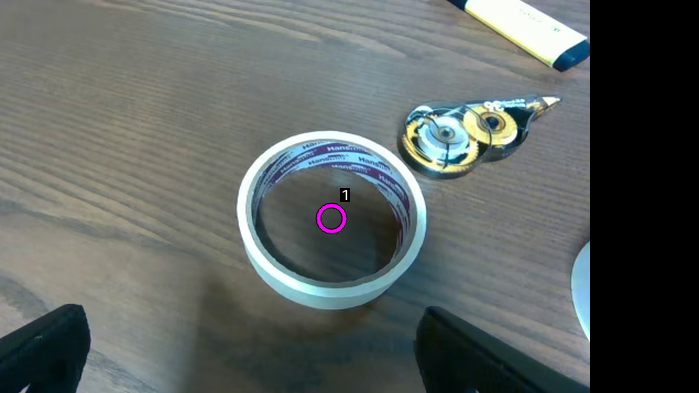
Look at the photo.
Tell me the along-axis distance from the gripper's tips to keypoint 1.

0.101 meters

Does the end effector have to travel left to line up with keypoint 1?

Nope

